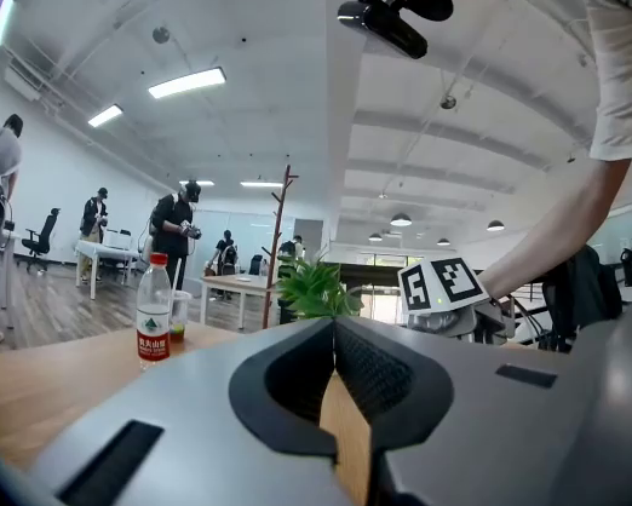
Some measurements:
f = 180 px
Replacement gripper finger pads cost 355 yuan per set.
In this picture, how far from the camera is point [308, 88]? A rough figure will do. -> 242cm
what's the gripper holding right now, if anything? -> It doesn't appear to be holding anything; only a tan surface shows between the jaws.
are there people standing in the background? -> Yes, several people are standing in the room.
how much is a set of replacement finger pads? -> 355 yuan
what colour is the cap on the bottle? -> Red
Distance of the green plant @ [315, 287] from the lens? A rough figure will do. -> 42cm
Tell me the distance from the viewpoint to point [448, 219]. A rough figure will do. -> 595cm
